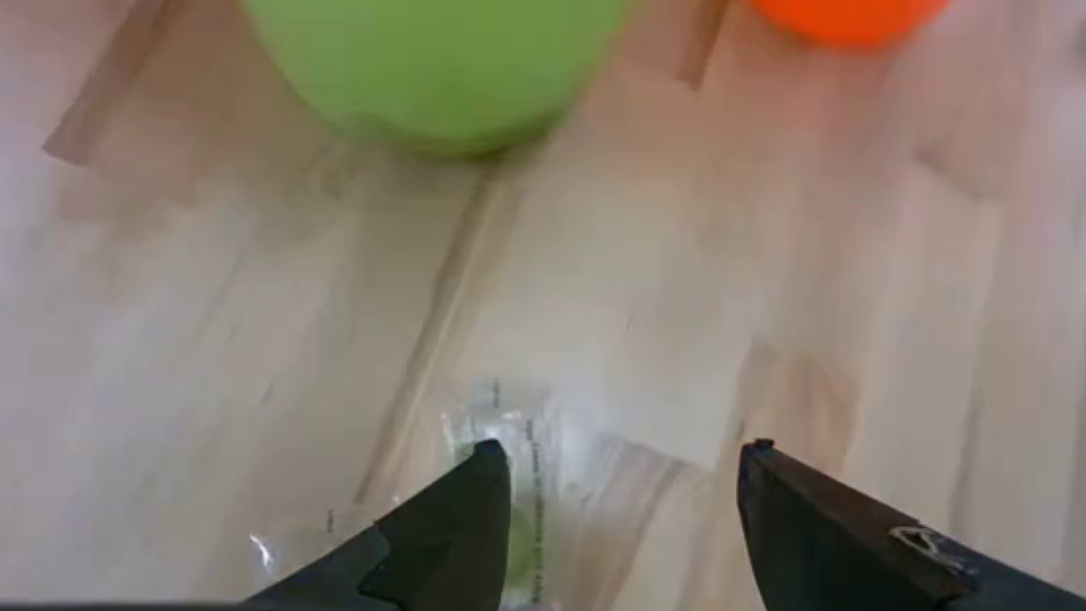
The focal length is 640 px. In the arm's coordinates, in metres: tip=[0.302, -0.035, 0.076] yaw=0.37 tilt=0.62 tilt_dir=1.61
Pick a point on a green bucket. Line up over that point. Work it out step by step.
Green bucket: at (456, 71)
Where the gripper would land: (540, 487)
Error right in the image ≈ -0.032 m
Error up in the image ≈ 0.095 m
Image right, in the arm's axes = (cos(yaw), sin(yaw)) = (cos(0.37), sin(0.37)) = (0.932, 0.362)
Image up, in the arm's axes = (-sin(yaw), cos(yaw)) = (-0.362, 0.932)
Move = error right × image right + error up × image up = -0.032 × (0.932, 0.362) + 0.095 × (-0.362, 0.932) = (-0.064, 0.077) m
New position = tip + move = (0.302, -0.035) + (-0.064, 0.077) = (0.238, 0.042) m
Distance to move = √((-0.064)² + 0.077²) = 0.100 m
Lined up to begin with (within 0.02 m)? 0.100 ≥ 0.02, so no
